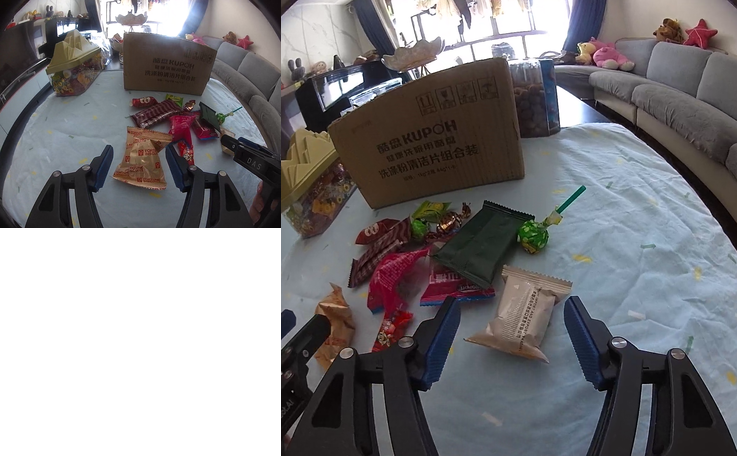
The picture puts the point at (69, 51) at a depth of 191 mm.
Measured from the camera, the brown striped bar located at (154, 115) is 192 mm away.
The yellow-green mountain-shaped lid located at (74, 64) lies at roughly 201 mm from the camera.
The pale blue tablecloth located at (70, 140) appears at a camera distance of 162 mm.
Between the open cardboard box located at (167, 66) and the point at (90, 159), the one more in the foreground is the point at (90, 159).
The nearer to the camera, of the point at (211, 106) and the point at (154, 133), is the point at (154, 133).
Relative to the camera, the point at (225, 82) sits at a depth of 800 mm.
